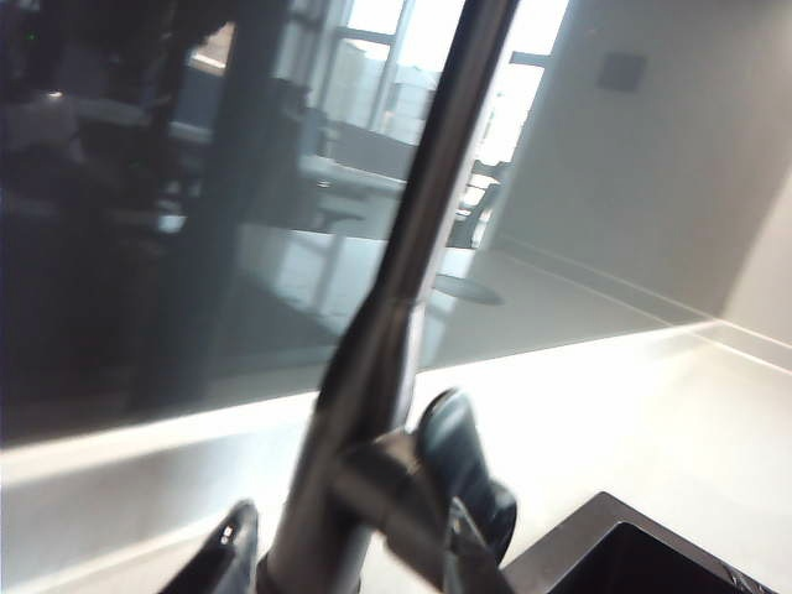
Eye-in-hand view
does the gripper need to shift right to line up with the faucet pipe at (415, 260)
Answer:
Yes.
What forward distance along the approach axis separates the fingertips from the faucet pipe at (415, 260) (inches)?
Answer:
Roughly 5.4 in.
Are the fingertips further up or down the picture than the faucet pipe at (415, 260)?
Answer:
Down.
